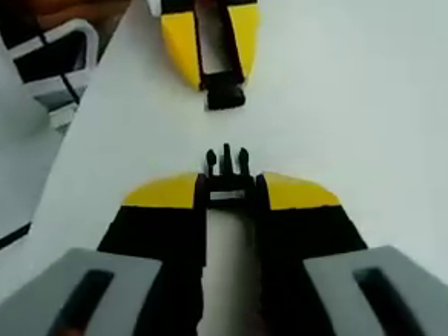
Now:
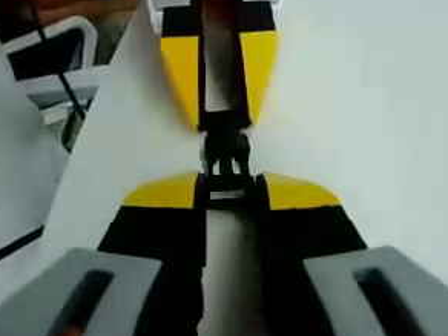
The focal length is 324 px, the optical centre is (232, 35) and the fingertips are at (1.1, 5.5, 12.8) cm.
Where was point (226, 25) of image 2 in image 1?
[214, 8]
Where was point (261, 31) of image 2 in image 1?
[246, 4]
